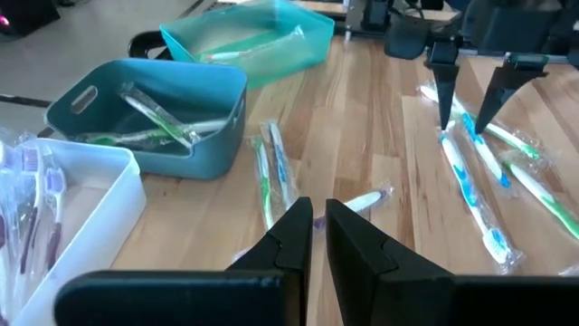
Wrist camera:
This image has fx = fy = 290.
the point at (46, 32) depth (from camera): 271.1 cm.
line length the point at (142, 73) to the point at (46, 32): 331.0 cm.
depth at the point at (361, 142): 39.6 cm.
true distance the point at (384, 117) to the point at (136, 97): 35.1 cm.
less depth (the point at (146, 34) vs the point at (384, 117)): The point at (384, 117).
closer: the point at (142, 73) or the point at (23, 222): The point at (23, 222).
line length the point at (361, 142) to the point at (23, 222): 37.0 cm.
the point at (136, 97) camera distance: 39.7 cm.
